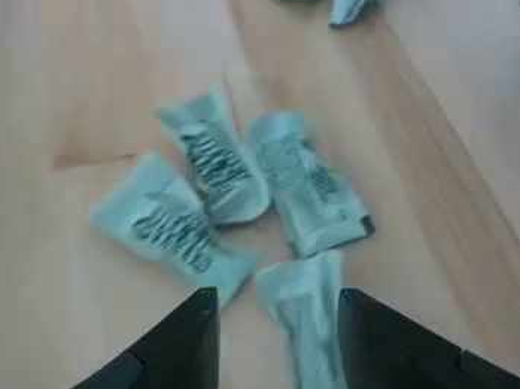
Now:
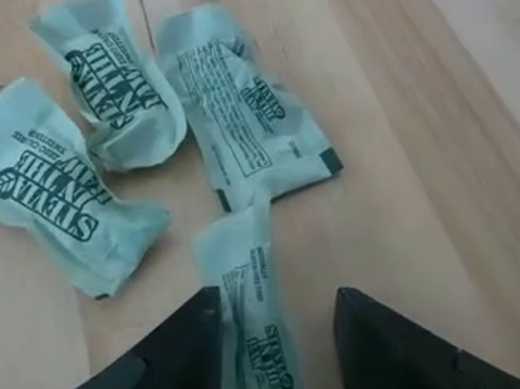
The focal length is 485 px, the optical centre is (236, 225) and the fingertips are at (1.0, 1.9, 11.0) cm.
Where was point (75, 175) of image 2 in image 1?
[193, 226]
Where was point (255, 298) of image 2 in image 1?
[318, 319]
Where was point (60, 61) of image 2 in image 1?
[177, 141]
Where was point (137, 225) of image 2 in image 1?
[236, 264]
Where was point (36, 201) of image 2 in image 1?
[167, 243]
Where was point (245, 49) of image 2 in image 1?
[311, 143]
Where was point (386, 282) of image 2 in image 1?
[403, 310]
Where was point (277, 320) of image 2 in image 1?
[332, 334]
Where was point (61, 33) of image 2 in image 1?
[178, 120]
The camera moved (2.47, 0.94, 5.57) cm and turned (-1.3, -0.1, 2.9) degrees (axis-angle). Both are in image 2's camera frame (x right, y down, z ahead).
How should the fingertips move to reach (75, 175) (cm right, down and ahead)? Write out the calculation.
Match in image 1: (193, 226)
Lens distortion: small
Without the rotation = (193, 226) rotated by (1.3, 0.1, -2.9) degrees = (194, 217)
Parallax in x = 194 − 75 = 119 px
Pixels from centre = 194 − 236 = -42 px
Depth = (focal length × move right − pixels from centre × move ahead) ÷ parallax = (485 × 2.47 − (-42) × 5.57) ÷ 119 = (1197.95 − (-233.94)) ÷ 119 = 1431.89 ÷ 119 = 12.0 cm
Right of the camera = (x − centre x) × depth ÷ focal length = (75 − 236) × 12.0 ÷ 485 = -4.0 cm
Down from the camera = (y − centre y) × depth ÷ focal length = (175 − 225) × 12.0 ÷ 485 = -1.2 cm
From the fingertips = (right, down, depth) − fingertips = (-4.0, -1.2, 12.0) − (1.0, 1.9, 11.0) = (-5.0, -3.1, 1.0) cm
Would the fingertips close on that exact spot? no
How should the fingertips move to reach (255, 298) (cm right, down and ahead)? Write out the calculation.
Match in image 1: (318, 319)
Lens distortion: small
Without the rotation = (318, 319) rotated by (1.3, 0.1, -2.9) degrees = (323, 303)
Parallax in x = 323 − 255 = 68 px
Pixels from centre = 323 − 236 = 87 px
Depth = (focal length × move right − pixels from centre × move ahead) ÷ parallax = (485 × 2.47 − 87 × 5.57) ÷ 68 = (1197.95 − 484.59) ÷ 68 = 713.36 ÷ 68 = 10.5 cm
Right of the camera = (x − centre x) × depth ÷ focal length = (255 − 236) × 10.5 ÷ 485 = 0.4 cm
Down from the camera = (y − centre y) × depth ÷ focal length = (298 − 225) × 10.5 ÷ 485 = 1.6 cm
From the fingertips = (right, down, depth) − fingertips = (0.4, 1.6, 10.5) − (1.0, 1.9, 11.0) = (-0.6, -0.3, -0.5) cm
Would the fingertips close on that exact spot? yes
